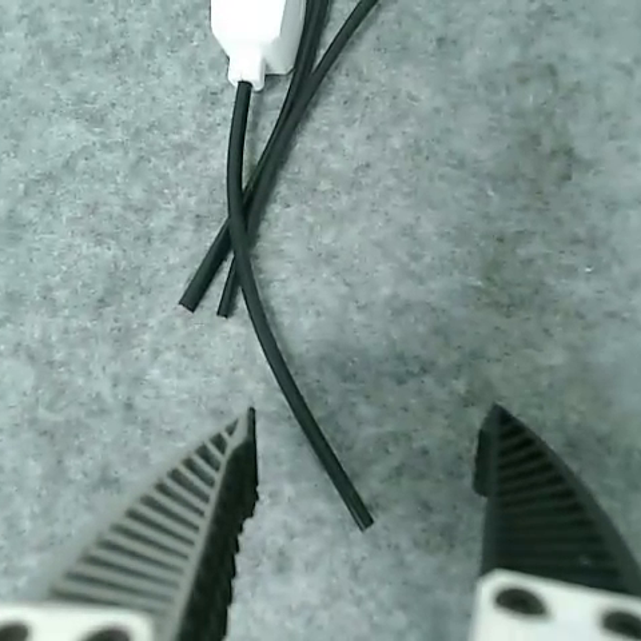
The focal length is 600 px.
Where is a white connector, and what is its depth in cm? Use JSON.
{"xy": [259, 34], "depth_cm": 16.0}
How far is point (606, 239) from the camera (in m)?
0.16
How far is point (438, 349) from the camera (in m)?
0.16
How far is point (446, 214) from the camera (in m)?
0.17
